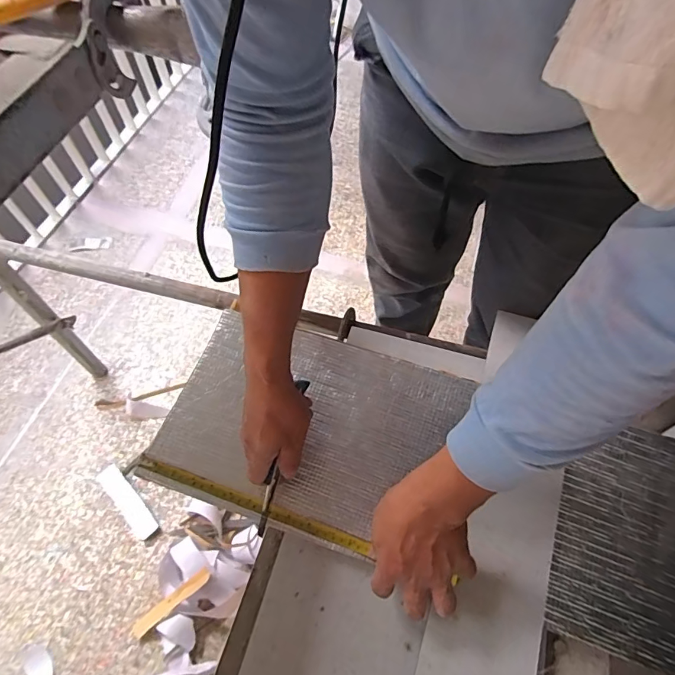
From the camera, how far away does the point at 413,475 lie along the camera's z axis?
0.393 meters

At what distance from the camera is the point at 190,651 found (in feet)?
2.774

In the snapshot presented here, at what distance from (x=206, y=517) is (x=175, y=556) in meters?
0.096

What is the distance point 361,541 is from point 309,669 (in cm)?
13.7

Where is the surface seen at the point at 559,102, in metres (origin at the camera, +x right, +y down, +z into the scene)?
(0.133, -0.140, 0.262)

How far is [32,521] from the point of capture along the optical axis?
0.994m

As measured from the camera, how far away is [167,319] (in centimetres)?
126.7

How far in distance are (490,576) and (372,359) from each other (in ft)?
0.935

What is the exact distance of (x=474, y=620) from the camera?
17.42 inches

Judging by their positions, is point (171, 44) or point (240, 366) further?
point (240, 366)

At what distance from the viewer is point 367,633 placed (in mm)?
462

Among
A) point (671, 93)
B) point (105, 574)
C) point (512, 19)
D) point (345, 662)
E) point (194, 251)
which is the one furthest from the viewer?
point (194, 251)

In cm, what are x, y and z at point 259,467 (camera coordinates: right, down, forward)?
(-8.4, 14.1, 46.3)

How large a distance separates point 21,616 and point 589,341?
119.3 centimetres

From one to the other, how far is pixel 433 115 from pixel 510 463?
340 mm

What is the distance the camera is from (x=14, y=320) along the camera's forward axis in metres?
1.259

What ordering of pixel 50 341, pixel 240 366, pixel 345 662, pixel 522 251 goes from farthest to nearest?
pixel 50 341
pixel 240 366
pixel 522 251
pixel 345 662

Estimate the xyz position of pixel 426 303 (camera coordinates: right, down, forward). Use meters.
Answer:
(0.166, -0.063, 0.807)

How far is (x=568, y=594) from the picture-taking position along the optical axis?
45.5 centimetres

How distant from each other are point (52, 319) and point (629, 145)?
1077mm

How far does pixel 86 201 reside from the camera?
1.518 metres

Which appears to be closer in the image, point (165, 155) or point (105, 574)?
point (105, 574)
